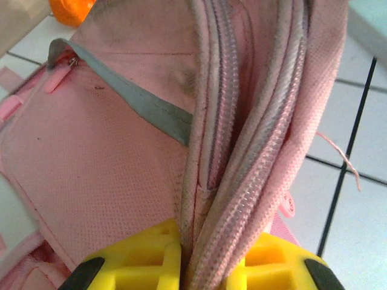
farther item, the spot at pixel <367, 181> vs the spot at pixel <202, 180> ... The spot at pixel <367, 181>
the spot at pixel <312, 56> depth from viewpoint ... 64 mm
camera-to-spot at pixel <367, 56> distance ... 260 mm
